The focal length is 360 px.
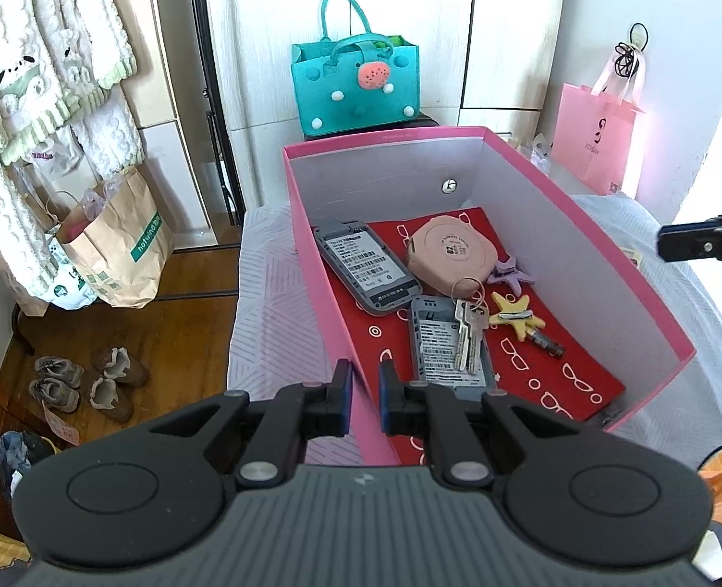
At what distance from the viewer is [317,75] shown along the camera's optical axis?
668 mm

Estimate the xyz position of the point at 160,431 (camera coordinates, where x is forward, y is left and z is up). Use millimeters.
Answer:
(68, 45, -32)

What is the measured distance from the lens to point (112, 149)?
31.44 inches

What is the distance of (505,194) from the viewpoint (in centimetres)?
32.5

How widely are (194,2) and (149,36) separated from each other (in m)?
0.197

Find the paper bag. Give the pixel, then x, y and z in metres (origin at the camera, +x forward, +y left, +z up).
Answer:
[131, 249], at (0.834, 0.628, 0.117)

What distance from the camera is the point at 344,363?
0.140 m

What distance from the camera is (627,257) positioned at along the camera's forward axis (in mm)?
200

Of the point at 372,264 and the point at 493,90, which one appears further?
the point at 493,90

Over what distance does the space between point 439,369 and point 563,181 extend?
3.538ft

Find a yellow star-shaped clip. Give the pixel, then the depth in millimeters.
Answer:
(515, 314), 278 millimeters

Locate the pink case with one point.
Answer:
[452, 258]

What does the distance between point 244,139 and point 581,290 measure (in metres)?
0.948

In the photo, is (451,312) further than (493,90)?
No

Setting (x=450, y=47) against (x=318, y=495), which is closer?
(x=318, y=495)

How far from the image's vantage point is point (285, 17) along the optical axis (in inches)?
26.91

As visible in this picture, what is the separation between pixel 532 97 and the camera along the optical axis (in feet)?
3.332

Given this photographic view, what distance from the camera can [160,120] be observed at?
0.879 meters

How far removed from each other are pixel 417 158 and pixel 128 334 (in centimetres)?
117.1

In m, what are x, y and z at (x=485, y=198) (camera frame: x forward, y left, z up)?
(0.357, -0.132, 0.100)
